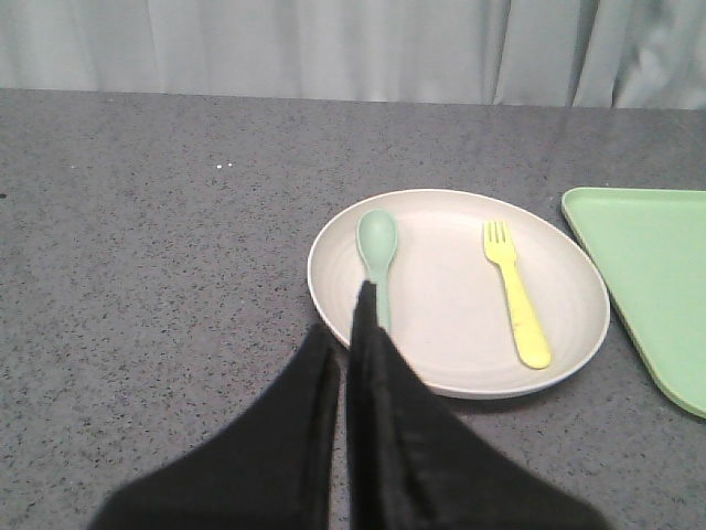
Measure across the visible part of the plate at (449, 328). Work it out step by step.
Actual size: about 22.3 cm
Edges: (327, 223), (590, 358)
Apparent size = sqrt((590 - 327)^2 + (358 - 223)^2) = 296 px
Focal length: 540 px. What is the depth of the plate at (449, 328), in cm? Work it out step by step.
Distance from the camera = focal length * actual size / apparent size = 540 * 22.3 / 296 = 40.7 cm
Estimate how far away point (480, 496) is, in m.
0.062
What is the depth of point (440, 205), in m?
0.509
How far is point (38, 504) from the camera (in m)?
0.293
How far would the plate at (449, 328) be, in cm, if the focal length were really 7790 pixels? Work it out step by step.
Distance from the camera = focal length * actual size / apparent size = 7790 * 22.3 / 296 = 586.9 cm
